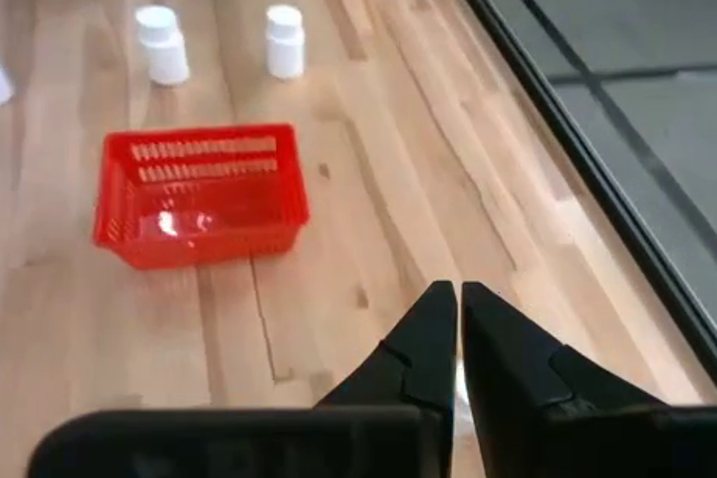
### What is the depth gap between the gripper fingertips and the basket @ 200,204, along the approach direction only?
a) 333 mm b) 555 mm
a

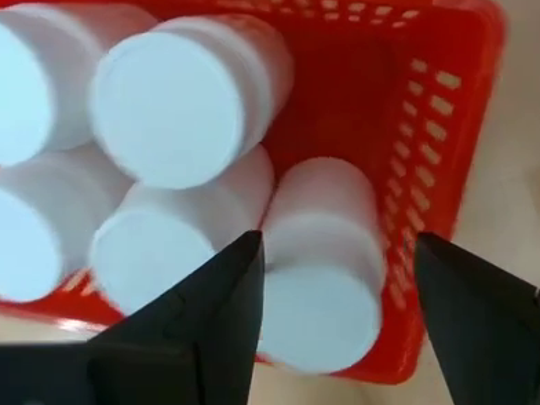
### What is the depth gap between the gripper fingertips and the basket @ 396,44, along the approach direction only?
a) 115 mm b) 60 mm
b

